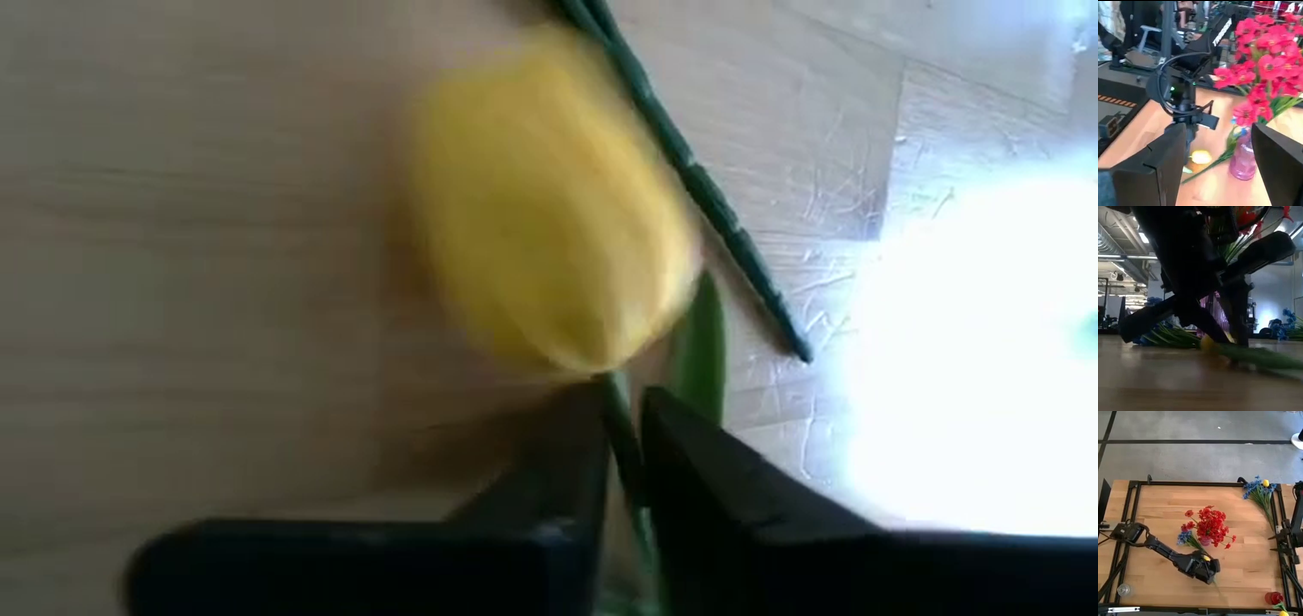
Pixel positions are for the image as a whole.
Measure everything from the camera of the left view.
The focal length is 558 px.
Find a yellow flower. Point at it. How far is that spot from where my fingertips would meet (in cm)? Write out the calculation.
Where the fingertips would meet: pixel (606, 411), depth ≈ 11.0 cm
Yellow flower: pixel (546, 221), depth ≈ 7.8 cm
Forward = object depth − fingertip depth = 7.8 − 11.0 = -3.2 cm
Right of the fingertips ≈ -1.1 cm
Down from the fingertips ≈ -3.2 cm
Straight-line distance = √(forward² + right² + down²) = √((-3.2)² + (-1.1)² + (-3.2)²) = 4.7 cm
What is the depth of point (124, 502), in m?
0.064
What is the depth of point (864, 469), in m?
0.134
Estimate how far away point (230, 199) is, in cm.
6.4
